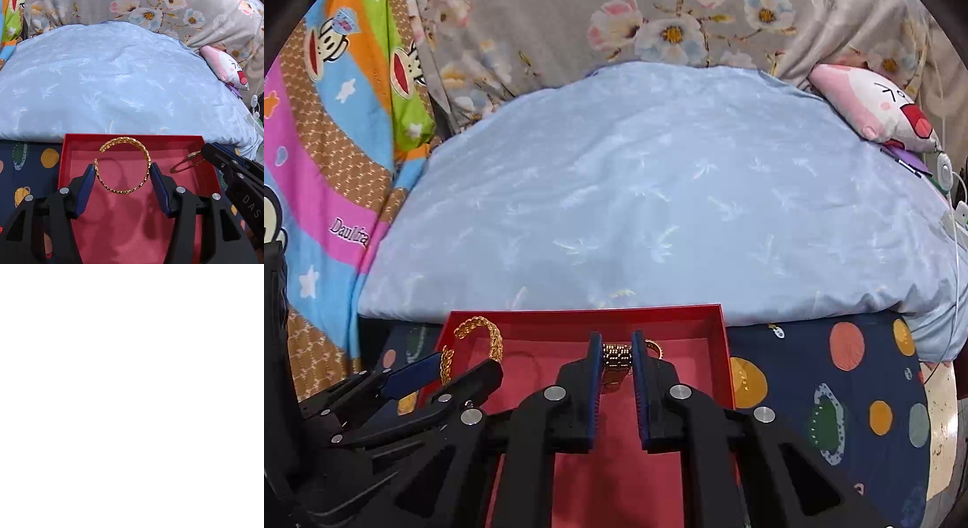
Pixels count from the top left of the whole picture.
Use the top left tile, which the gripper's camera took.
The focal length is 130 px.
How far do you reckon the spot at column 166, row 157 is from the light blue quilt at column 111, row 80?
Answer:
20.2 cm
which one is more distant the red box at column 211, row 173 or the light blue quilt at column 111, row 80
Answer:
The light blue quilt
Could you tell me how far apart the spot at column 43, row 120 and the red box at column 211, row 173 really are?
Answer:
30.5 cm
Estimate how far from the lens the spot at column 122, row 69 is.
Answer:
31.5 cm
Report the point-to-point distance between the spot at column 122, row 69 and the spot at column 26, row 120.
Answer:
26.4 cm
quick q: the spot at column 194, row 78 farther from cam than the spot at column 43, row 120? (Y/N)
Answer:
Y
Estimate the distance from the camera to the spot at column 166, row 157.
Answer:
22.9 cm
